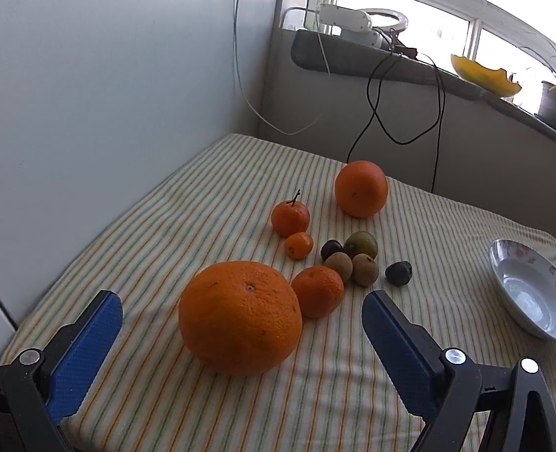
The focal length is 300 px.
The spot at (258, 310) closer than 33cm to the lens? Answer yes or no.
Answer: Yes
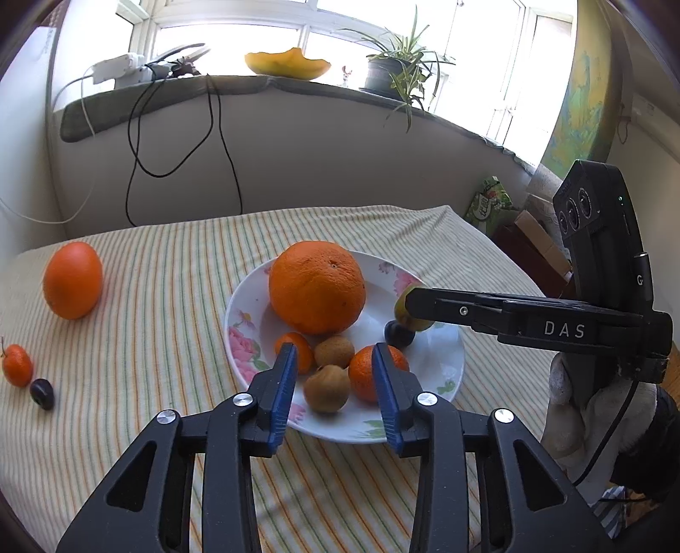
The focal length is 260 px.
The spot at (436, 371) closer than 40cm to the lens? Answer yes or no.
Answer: Yes
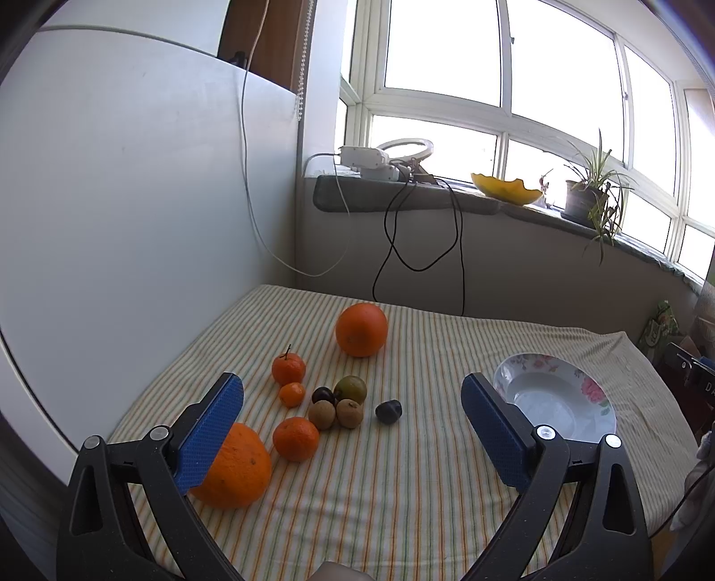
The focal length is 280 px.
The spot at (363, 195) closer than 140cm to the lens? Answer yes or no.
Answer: Yes
